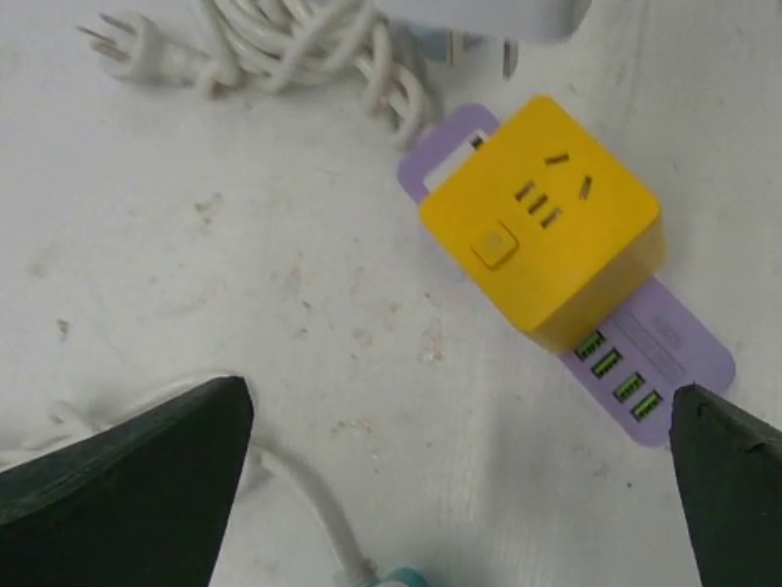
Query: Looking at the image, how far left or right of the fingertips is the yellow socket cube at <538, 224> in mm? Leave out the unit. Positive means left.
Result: -22
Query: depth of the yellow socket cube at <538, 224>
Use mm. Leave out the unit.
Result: 228
